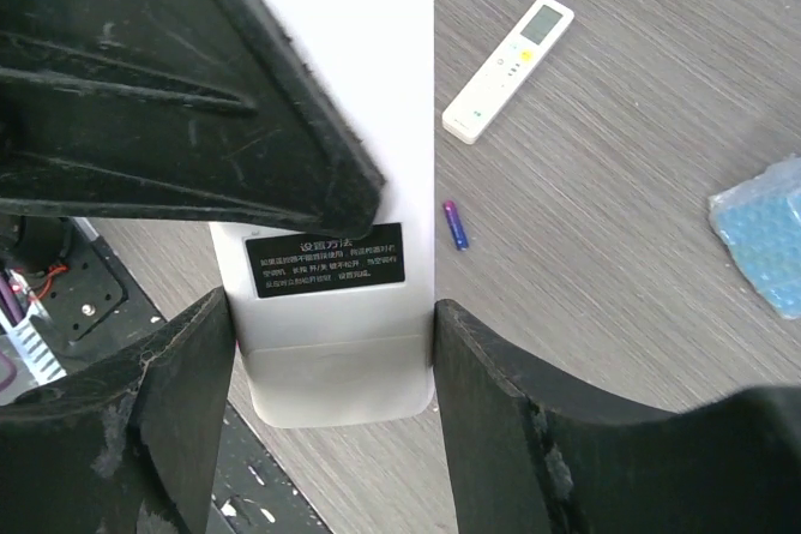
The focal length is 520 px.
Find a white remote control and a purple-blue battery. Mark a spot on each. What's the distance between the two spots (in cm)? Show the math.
White remote control: pixel (523, 48), depth ~ 45.5 cm
Purple-blue battery: pixel (449, 204), depth ~ 45.0 cm
Offset in the image plane ~ 15.4 cm
Depth offset = 45.5 - 45.0 = 0.5 cm
Straight-line distance = sqrt(offset in the image plane**2 + depth offset**2) = sqrt(15.4**2 + 0.5**2) = 15.4 cm
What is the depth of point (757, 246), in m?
0.380
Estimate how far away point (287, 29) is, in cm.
10.2
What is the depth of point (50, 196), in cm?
9.4
